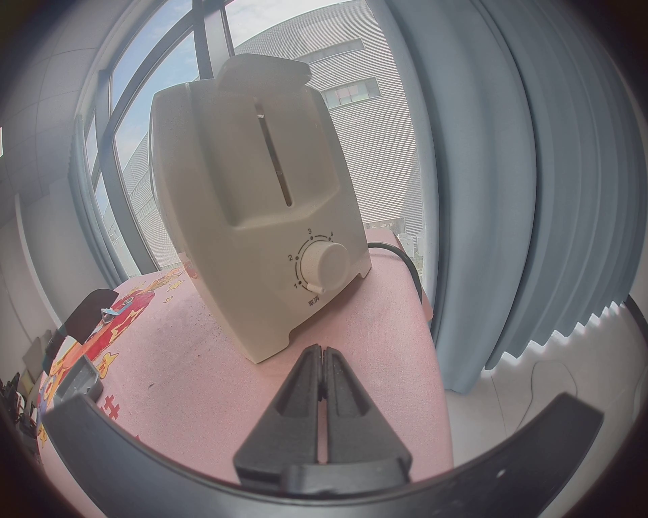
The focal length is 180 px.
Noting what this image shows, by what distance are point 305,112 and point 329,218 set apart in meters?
0.072

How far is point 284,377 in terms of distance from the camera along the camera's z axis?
8.5 centimetres

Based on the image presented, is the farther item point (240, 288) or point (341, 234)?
point (341, 234)

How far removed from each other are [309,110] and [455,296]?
1.552 ft

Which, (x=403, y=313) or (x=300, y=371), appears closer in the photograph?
(x=300, y=371)

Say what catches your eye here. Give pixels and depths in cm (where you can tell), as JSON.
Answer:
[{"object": "toaster", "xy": [250, 203], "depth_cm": 8.1}, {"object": "black power cord", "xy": [407, 262]}]

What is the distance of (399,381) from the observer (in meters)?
0.068

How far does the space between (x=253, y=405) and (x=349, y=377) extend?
0.176ft

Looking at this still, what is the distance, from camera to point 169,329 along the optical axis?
148 millimetres

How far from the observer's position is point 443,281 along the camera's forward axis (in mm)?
397

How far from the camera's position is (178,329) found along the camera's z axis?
144 mm

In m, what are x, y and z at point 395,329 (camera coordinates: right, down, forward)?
(0.042, 0.042, 0.096)

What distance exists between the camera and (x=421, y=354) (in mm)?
76

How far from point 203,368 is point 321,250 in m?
0.119

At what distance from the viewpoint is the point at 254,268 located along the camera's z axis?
8.3 cm

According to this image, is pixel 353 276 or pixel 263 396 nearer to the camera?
pixel 263 396

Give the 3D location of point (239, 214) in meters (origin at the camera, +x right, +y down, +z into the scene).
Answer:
(-0.040, -0.021, 0.078)

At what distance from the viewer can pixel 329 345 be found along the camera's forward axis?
0.099 metres
